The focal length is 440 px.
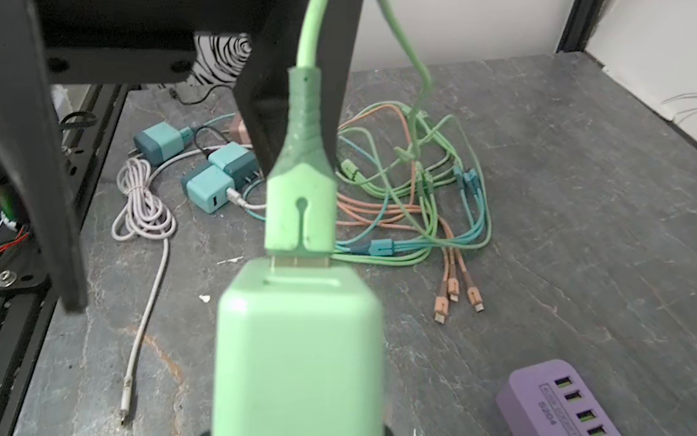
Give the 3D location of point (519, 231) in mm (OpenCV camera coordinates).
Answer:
(166, 12, 461)

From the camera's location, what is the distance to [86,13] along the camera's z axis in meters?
0.12

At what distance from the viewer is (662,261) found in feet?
1.47

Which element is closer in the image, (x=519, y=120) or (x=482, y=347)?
(x=482, y=347)

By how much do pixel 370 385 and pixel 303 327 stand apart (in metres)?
0.01

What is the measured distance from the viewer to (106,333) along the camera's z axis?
0.35m

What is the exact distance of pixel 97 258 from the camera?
0.41m

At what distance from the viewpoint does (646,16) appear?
0.68 meters

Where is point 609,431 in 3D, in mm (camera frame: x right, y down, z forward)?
(163, 126, 308)

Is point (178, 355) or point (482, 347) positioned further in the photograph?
point (482, 347)

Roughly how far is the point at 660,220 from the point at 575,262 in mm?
115

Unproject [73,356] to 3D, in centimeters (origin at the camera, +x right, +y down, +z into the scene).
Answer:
(-22.9, 10.8, 33.9)

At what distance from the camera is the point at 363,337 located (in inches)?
2.53

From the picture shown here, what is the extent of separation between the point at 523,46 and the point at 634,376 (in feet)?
1.85

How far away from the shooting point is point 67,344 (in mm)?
346

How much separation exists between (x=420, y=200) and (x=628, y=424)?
23.9 centimetres

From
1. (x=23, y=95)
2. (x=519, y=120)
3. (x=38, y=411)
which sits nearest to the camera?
(x=23, y=95)

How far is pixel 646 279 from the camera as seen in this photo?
431mm

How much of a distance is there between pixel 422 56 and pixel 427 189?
347 mm

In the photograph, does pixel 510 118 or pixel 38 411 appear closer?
pixel 38 411

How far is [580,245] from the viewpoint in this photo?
0.46m

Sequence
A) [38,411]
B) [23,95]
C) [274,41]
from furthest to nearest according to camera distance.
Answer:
[38,411] > [274,41] > [23,95]

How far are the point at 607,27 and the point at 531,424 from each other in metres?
0.66
